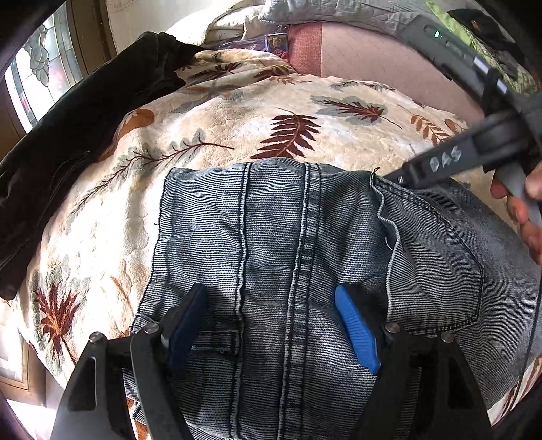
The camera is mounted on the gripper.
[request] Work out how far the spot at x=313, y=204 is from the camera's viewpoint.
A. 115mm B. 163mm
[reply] A.
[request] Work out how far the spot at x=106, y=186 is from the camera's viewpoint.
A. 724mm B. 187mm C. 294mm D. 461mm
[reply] B.
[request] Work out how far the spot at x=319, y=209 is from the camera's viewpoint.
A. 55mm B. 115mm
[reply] B.
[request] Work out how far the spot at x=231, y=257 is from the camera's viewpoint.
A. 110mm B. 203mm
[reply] A.
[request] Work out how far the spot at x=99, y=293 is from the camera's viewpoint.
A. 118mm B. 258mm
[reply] A.
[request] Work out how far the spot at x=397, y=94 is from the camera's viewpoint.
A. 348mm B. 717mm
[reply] A.
